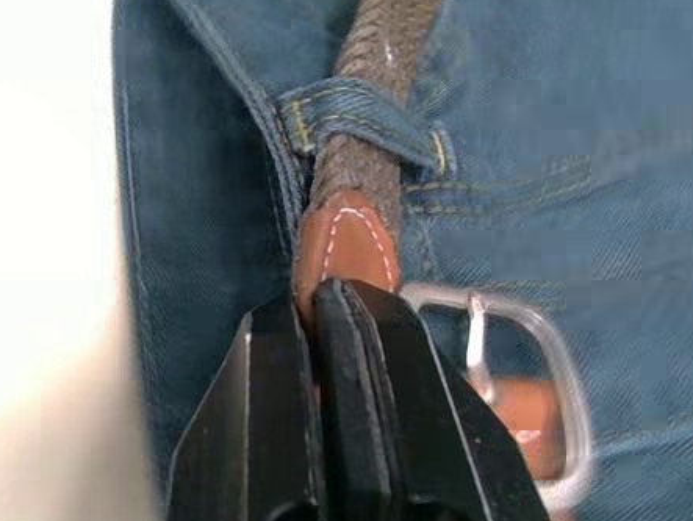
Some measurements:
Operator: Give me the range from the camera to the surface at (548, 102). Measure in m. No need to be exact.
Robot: 0.16 m.
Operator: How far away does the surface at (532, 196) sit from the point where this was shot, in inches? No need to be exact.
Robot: 6 in.
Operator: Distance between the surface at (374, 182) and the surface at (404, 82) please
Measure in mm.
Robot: 36 mm.
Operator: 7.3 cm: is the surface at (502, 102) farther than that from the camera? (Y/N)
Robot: Y.
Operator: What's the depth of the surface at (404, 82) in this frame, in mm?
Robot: 131 mm.
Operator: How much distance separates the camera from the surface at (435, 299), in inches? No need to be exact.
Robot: 5 in.
